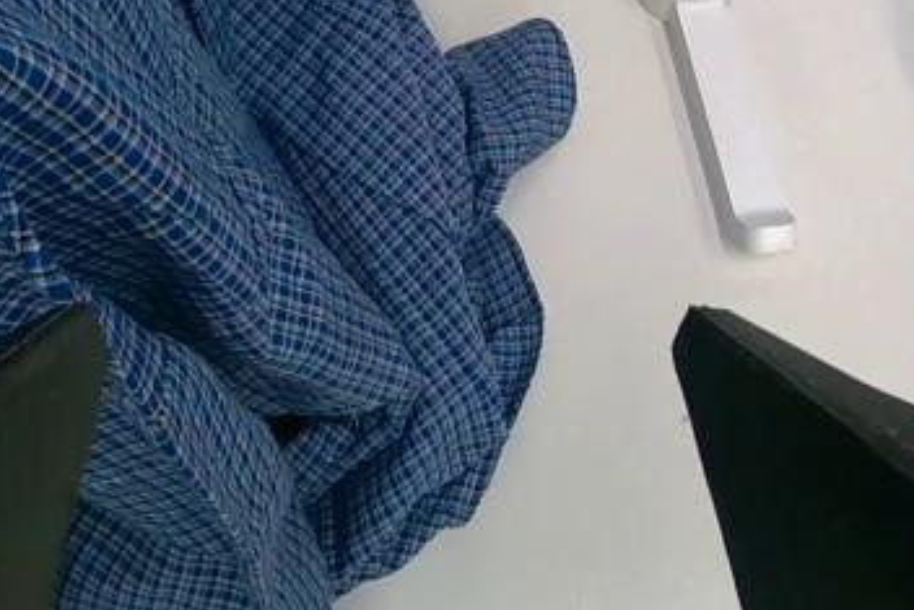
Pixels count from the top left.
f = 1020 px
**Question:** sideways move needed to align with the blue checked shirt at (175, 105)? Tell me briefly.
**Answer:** Looks like 62 mm left.

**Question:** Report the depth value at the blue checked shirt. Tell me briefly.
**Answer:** Looks like 275 mm.

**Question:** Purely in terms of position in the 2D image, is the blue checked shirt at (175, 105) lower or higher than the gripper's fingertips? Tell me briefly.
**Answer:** The blue checked shirt at (175, 105) is higher in the 2D image.

